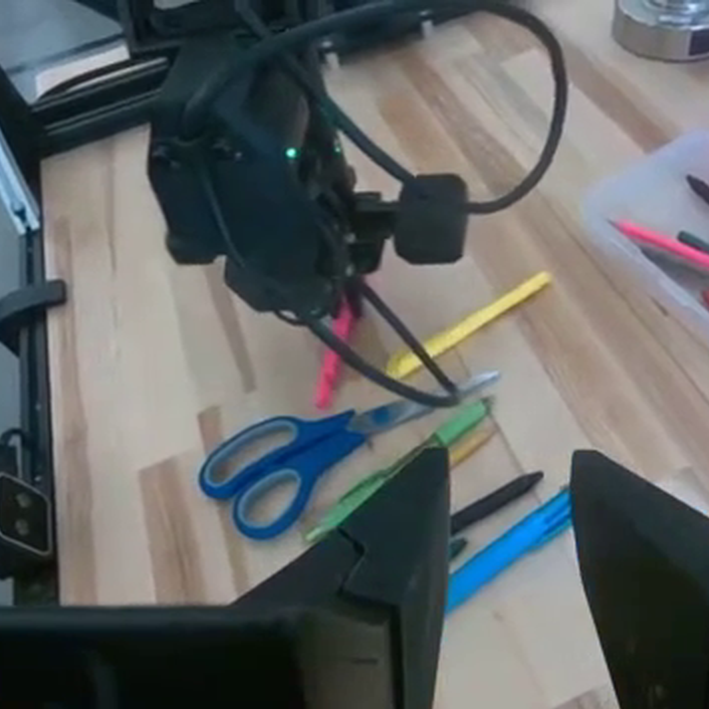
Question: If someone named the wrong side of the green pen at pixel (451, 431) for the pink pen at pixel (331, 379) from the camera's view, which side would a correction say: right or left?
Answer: left

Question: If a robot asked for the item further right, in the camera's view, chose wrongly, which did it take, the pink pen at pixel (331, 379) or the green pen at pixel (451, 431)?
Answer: the pink pen

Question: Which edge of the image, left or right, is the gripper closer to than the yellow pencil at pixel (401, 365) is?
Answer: right

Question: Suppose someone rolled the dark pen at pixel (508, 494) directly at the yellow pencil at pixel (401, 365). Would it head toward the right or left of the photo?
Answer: left

